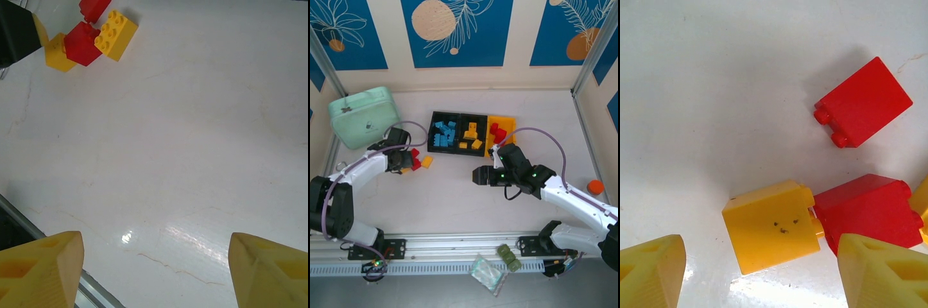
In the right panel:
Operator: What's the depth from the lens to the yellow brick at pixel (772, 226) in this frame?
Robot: About 11.5cm.
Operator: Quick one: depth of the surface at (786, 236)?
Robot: About 11.6cm.
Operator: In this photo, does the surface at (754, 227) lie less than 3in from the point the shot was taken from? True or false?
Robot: False.
